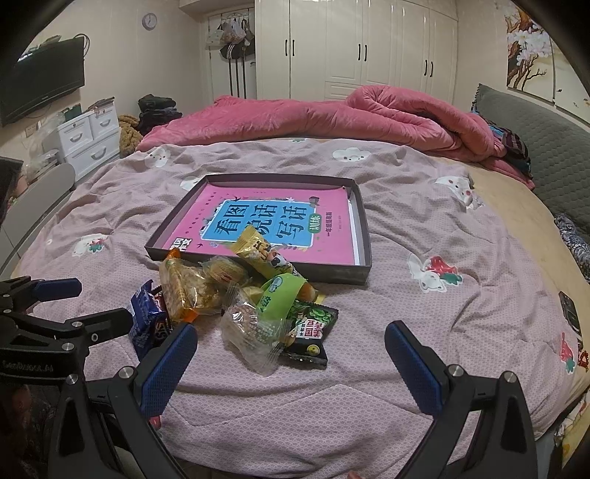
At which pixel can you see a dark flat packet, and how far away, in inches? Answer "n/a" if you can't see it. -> (x=313, y=331), 8 inches
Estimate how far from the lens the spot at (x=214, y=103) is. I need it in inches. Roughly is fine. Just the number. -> 49
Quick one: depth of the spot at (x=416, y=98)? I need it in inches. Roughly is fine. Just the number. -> 27
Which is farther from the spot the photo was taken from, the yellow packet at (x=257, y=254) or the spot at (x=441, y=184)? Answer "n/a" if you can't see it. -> spot at (x=441, y=184)
